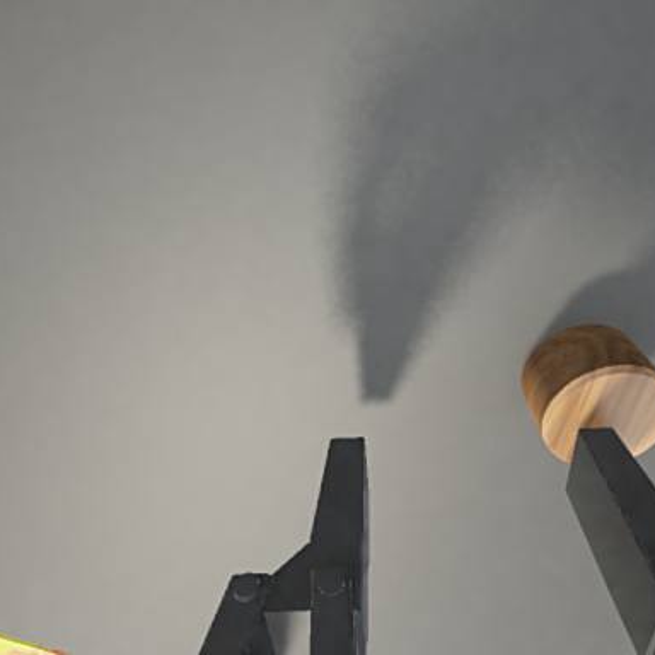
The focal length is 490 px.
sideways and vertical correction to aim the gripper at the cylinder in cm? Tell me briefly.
Correction is 2.8 cm right and 2.3 cm up.

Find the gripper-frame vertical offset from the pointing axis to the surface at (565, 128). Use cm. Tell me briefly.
7.8 cm up in the tool frame.

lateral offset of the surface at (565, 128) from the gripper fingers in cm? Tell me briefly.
My estimate is 1.7 cm right.

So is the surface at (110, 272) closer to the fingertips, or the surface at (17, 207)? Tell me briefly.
My pick is the surface at (110, 272).

